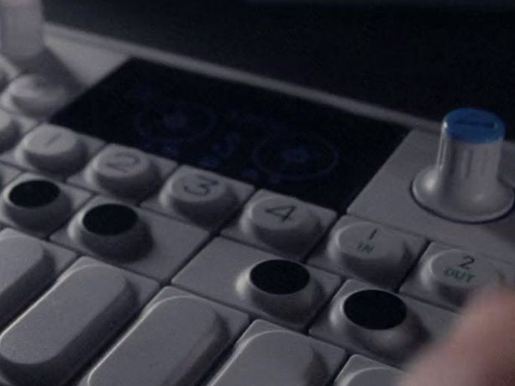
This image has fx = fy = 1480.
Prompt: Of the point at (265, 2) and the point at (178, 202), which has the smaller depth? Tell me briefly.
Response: The point at (178, 202), it seems.

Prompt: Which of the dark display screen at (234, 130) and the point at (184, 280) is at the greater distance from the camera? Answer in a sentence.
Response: I'd go with the dark display screen at (234, 130).

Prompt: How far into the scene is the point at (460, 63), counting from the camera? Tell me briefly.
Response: Close to 280 millimeters.

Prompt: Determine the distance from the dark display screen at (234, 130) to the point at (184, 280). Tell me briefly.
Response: Estimated: 41 millimeters.

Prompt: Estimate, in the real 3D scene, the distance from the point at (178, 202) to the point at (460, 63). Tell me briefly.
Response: Straight line: 92 millimeters.

